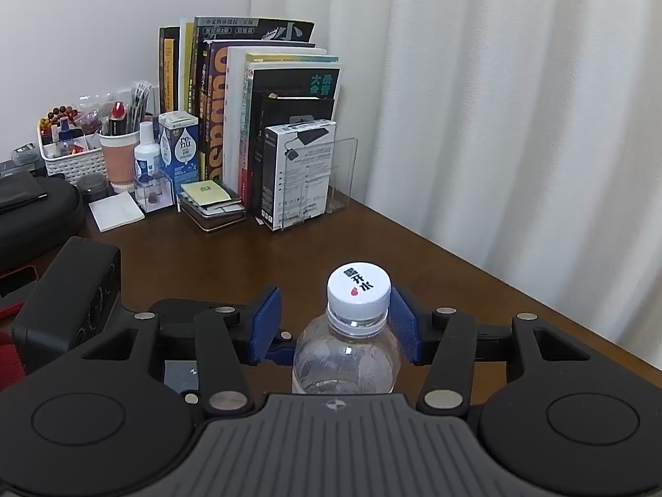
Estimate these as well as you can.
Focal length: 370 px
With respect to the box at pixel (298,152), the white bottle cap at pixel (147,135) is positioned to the left in the frame.
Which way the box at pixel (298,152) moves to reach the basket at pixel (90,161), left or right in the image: left.
